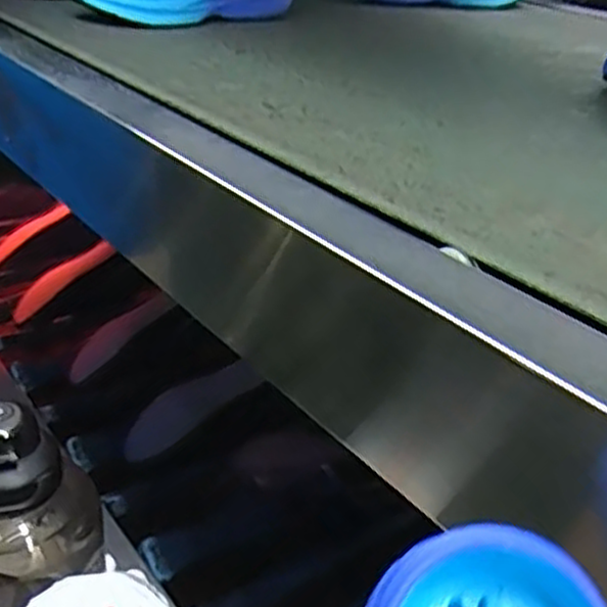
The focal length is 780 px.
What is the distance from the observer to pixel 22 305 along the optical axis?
1.046m

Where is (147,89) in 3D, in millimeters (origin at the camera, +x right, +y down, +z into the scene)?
(-113, -155, 567)

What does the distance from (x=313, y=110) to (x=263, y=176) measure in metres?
0.152

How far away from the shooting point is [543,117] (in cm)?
57.7

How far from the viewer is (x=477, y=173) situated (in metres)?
0.459

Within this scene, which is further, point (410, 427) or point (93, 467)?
point (93, 467)

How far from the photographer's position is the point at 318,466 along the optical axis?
0.723 metres

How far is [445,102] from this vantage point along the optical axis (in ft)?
1.930

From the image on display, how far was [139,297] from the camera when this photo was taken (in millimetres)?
1026

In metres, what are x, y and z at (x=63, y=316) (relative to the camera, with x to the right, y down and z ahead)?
(-0.321, 0.017, 1.035)

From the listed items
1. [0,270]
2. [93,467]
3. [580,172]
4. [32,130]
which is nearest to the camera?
[580,172]

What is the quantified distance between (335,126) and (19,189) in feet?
2.593

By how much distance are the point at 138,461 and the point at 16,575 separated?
1.109ft

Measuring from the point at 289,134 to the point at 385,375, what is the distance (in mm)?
235

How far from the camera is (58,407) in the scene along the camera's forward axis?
910mm

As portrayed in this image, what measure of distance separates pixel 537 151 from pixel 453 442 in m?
0.199

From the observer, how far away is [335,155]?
1.524ft

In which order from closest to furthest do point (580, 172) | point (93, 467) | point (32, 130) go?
point (580, 172), point (32, 130), point (93, 467)

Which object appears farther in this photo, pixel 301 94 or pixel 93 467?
pixel 93 467

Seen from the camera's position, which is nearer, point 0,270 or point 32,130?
point 32,130

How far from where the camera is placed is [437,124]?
0.543 metres

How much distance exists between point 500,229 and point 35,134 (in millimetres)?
369

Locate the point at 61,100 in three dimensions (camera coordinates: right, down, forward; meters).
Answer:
(-0.170, -0.142, 0.548)
